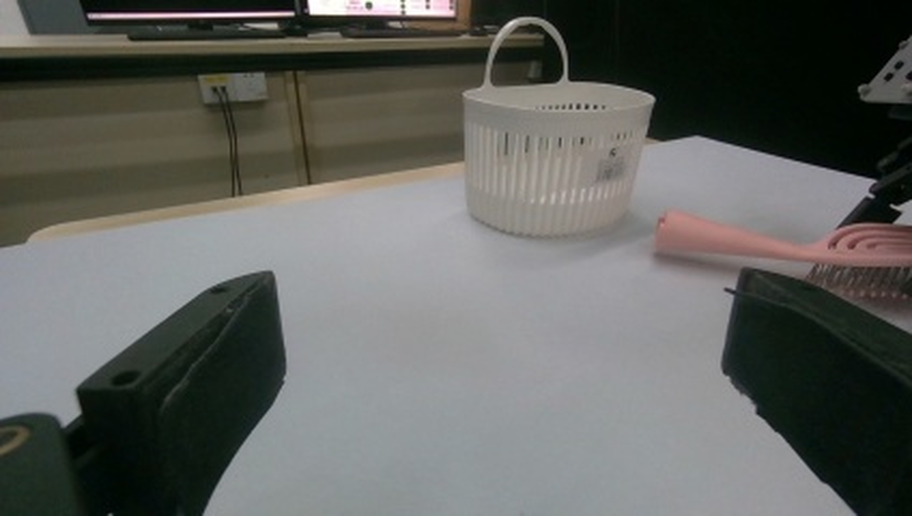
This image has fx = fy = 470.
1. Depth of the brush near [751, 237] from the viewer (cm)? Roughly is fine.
31 centimetres
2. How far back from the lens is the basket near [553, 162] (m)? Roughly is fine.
0.34 metres
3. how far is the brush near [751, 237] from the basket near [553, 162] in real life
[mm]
142 millimetres
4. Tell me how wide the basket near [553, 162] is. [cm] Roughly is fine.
14 centimetres
